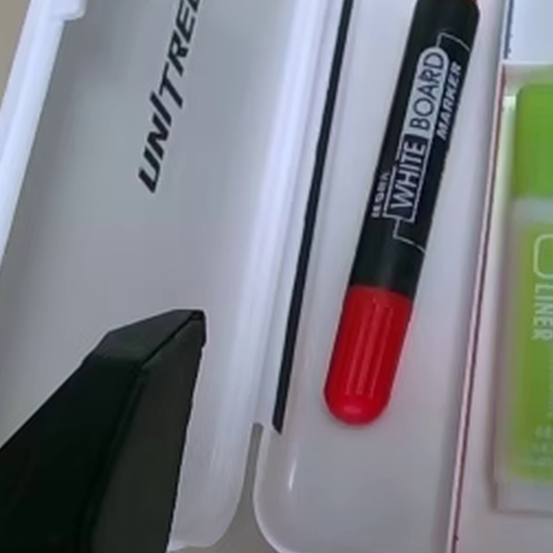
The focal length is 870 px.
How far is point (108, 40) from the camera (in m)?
0.176
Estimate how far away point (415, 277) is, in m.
0.223
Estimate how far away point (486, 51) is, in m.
0.246
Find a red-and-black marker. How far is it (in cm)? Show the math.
Location: (374, 325)
Endpoints: (372, 195), (432, 209)
Apparent span = √((432 − 372)² + (209 − 195)²) = 62 px
Actual span ≈ 1.6 cm
Distance = focal length × actual span ÷ apparent span = 870 × 1.6 ÷ 62 = 22.5 cm
